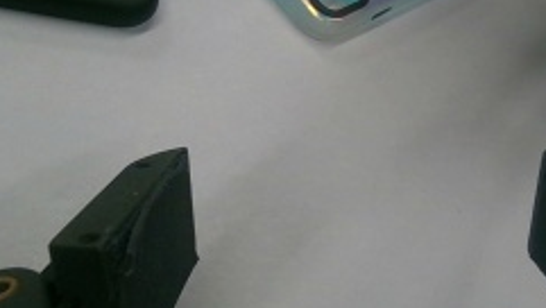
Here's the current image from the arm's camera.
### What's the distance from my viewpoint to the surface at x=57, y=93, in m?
Roughly 0.151 m from the viewpoint.

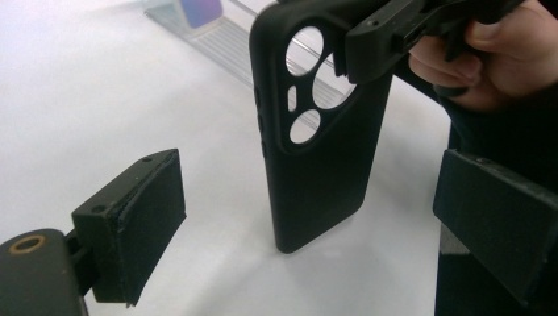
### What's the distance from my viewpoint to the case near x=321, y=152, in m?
Roughly 0.157 m from the viewpoint.

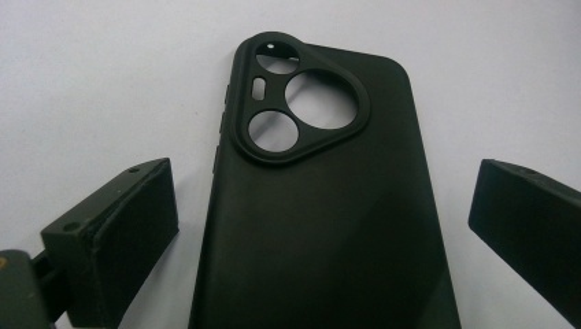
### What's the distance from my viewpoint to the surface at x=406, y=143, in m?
Roughly 0.114 m from the viewpoint.

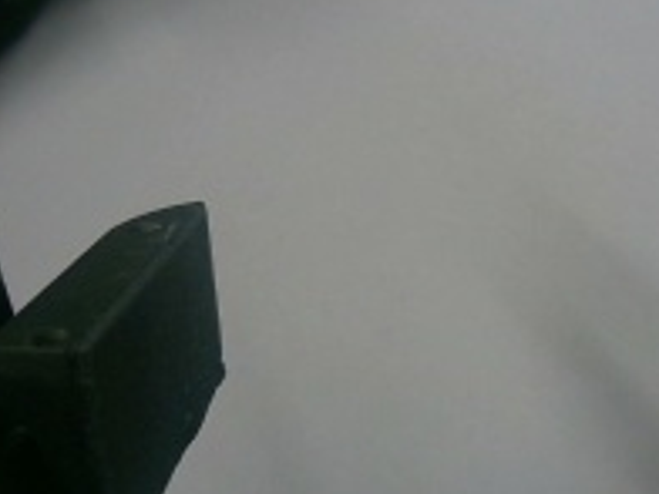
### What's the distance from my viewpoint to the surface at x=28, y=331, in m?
Roughly 0.073 m from the viewpoint.

